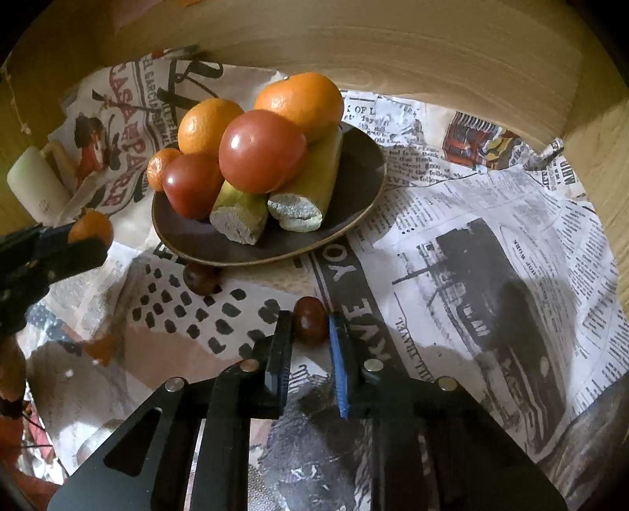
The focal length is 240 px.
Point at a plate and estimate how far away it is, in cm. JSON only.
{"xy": [365, 185], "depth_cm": 16.1}
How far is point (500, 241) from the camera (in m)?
0.142
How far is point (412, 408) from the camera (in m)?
0.055
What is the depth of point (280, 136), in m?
0.102
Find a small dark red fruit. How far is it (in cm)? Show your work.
Pixel: (311, 318)
Edge pixels: (309, 296), (311, 345)
Span in the image = √((311 - 309)² + (345 - 296)²) = 49 px
Physical span ≈ 2.5 cm
Depth = focal length × physical span / span in the image = 240 × 2.5 / 49 = 12.2 cm
